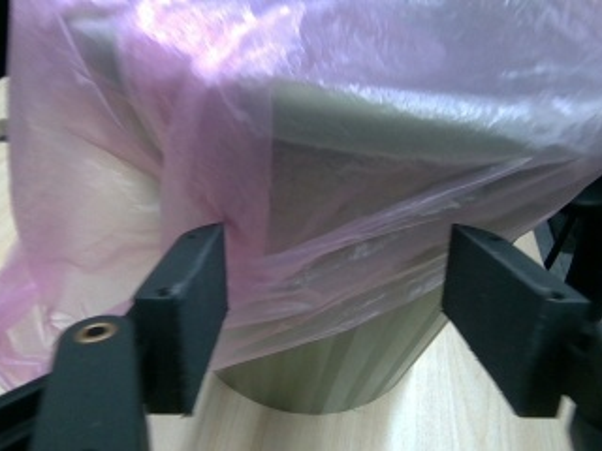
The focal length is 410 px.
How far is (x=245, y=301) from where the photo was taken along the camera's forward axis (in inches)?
4.90

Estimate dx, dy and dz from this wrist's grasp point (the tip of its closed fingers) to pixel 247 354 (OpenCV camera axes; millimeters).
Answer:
(-31, 43, 46)

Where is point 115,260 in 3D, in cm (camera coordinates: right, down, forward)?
(-7.1, 1.3, 15.7)

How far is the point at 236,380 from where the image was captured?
228 millimetres

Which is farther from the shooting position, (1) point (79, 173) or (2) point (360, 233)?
(1) point (79, 173)

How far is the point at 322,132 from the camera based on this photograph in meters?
0.10

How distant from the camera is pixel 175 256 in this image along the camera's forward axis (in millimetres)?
82

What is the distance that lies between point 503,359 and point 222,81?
76 millimetres

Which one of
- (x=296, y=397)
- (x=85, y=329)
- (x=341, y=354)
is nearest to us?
(x=85, y=329)

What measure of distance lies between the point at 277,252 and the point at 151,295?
4.1 cm

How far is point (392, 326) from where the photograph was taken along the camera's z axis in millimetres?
169

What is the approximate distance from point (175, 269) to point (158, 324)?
1.2cm

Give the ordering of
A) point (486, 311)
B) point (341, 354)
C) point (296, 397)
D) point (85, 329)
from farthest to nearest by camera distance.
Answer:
point (296, 397), point (341, 354), point (486, 311), point (85, 329)

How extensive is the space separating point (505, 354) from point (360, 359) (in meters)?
0.12

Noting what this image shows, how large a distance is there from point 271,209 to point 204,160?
0.02m

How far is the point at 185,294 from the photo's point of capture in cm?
7.0

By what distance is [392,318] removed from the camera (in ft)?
0.54

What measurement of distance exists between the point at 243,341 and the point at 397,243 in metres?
0.07

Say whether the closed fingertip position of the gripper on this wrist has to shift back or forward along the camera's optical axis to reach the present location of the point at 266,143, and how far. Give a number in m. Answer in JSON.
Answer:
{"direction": "back", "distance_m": 0.032}

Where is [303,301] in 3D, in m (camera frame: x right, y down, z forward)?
(0.001, 0.023, 0.123)

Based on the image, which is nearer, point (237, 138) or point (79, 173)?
point (237, 138)

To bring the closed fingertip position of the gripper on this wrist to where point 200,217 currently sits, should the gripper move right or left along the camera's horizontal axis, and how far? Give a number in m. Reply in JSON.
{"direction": "left", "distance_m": 0.035}

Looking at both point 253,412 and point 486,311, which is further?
point 253,412

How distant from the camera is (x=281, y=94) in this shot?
7.7 cm

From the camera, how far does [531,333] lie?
7.2 cm

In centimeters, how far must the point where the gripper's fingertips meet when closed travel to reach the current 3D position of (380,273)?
1.6

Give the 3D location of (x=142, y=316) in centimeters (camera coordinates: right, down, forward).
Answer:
(-2.7, 1.5, 6.8)
